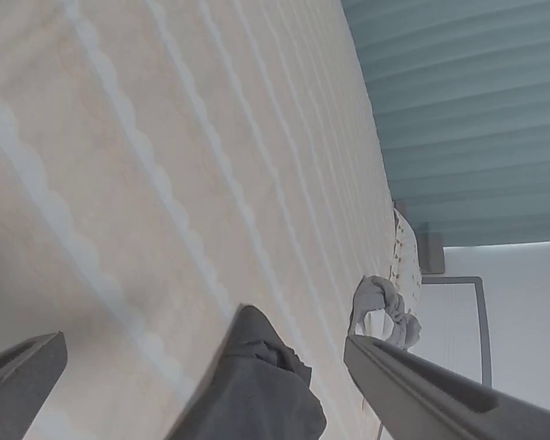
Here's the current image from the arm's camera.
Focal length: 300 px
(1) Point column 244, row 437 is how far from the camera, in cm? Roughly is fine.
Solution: About 24 cm from the camera.
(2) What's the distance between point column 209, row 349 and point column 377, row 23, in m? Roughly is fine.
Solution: That's roughly 1.63 m.
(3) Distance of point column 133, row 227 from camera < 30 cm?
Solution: Yes.
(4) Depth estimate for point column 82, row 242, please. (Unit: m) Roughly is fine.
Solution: Roughly 0.15 m from the viewpoint.
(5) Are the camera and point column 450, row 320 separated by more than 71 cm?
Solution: Yes.
